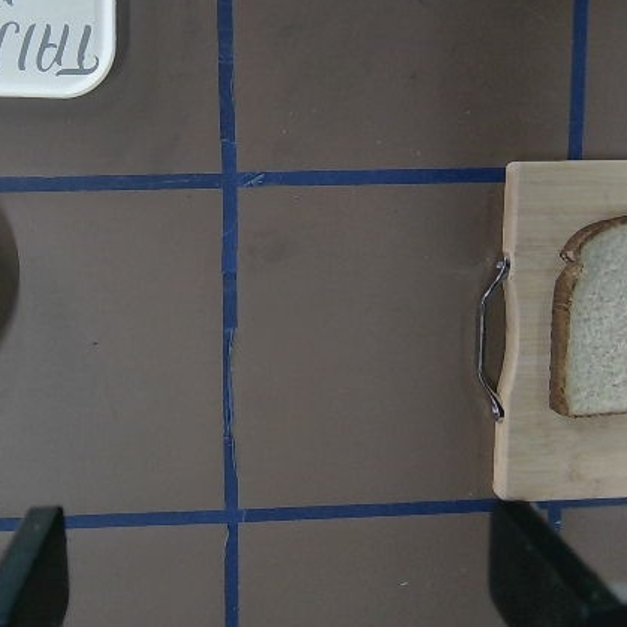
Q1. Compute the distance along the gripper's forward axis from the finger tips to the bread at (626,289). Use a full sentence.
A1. Projected onto the approach axis, the distance from the fingertips to the bread at (626,289) comes to 30.4 cm.

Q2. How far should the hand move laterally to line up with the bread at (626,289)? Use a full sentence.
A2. The lateral offset of the bread at (626,289) from the gripper fingertips is 25.8 cm right.

